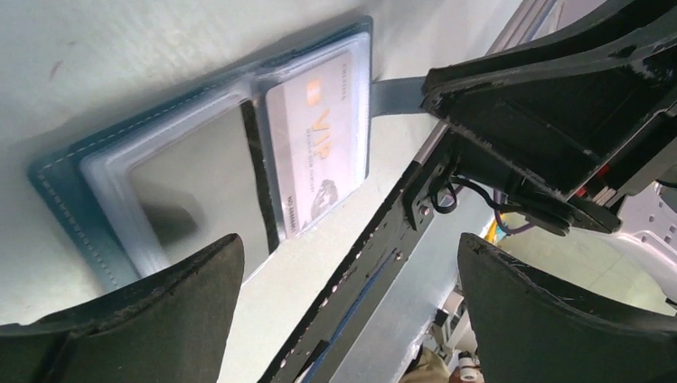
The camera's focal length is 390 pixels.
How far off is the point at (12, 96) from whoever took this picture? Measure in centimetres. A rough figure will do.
10 centimetres

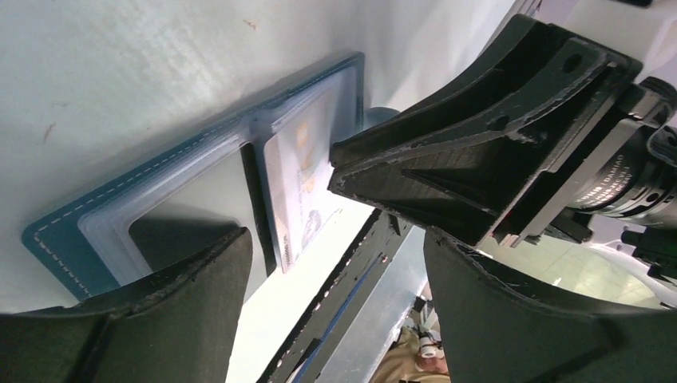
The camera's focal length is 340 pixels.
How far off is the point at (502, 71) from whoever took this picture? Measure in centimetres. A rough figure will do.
17 centimetres

